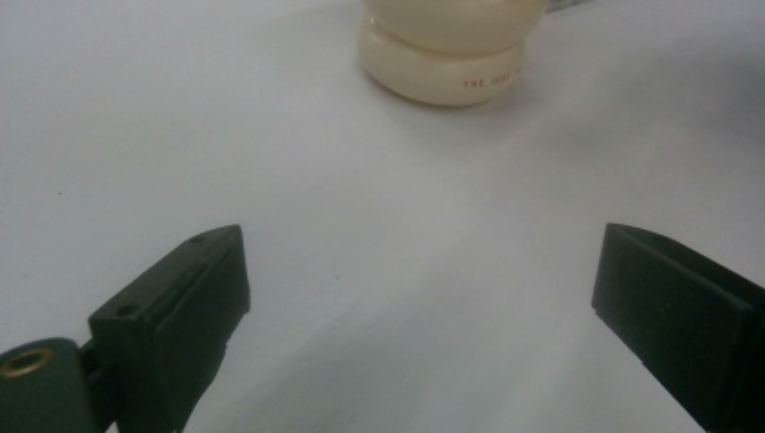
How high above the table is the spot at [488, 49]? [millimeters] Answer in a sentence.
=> Its height is 40 mm.
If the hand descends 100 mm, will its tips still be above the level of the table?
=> No.
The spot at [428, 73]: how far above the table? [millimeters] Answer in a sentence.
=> It's 25 mm up.
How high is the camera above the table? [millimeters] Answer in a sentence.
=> It's 135 mm up.
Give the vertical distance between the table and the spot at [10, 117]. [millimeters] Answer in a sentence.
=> It's 0 mm up.
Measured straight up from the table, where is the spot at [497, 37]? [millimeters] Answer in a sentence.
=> Its height is 46 mm.
